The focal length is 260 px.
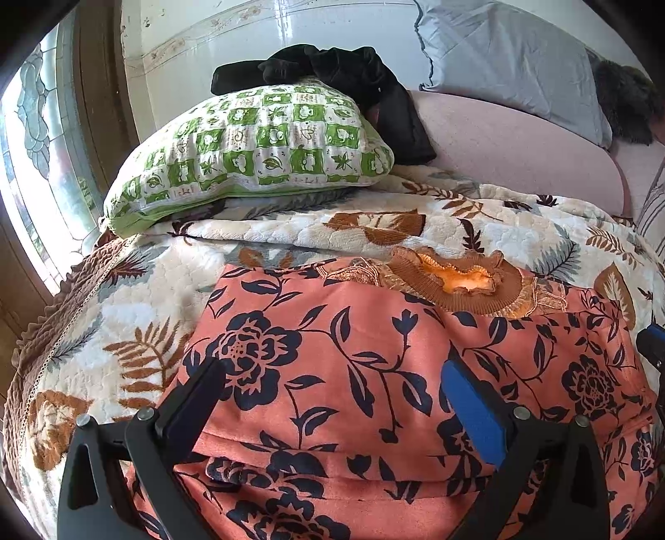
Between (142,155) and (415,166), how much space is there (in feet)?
1.56

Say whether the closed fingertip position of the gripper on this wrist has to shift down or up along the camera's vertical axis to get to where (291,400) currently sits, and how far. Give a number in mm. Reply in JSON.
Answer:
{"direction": "down", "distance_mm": 36}

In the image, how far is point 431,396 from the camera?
141 millimetres

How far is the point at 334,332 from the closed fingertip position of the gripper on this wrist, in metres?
0.05

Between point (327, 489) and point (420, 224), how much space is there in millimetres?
295

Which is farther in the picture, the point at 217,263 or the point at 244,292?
the point at 217,263

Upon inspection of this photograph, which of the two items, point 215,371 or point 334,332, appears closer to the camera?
point 215,371

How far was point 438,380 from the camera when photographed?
0.15 m

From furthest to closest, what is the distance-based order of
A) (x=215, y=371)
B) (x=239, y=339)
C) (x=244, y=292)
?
1. (x=244, y=292)
2. (x=239, y=339)
3. (x=215, y=371)

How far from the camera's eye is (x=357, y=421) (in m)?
0.14

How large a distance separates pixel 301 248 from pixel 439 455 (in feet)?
0.83

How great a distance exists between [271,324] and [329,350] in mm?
50

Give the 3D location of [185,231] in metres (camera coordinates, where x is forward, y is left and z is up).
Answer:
(0.329, 0.216, 0.081)

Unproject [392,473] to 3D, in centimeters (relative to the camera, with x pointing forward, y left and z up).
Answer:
(10.1, -3.1, -9.5)

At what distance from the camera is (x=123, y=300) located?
256 millimetres

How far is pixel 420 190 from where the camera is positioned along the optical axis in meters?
0.40

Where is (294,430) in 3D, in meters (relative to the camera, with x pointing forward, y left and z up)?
(0.130, 0.021, -0.084)

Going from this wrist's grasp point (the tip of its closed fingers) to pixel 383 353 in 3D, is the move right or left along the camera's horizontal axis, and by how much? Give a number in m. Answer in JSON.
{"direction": "right", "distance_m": 0.035}

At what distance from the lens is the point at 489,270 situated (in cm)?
23.5

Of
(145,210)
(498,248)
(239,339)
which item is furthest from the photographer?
(145,210)

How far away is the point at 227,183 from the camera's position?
334mm

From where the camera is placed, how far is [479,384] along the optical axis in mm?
81

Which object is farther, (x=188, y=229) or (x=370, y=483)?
(x=188, y=229)

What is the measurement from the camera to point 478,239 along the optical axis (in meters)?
0.29

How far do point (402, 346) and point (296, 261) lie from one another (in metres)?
0.16

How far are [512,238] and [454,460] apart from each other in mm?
302

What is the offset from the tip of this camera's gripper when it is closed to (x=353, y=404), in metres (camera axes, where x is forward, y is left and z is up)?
(0.013, -0.013, -0.038)
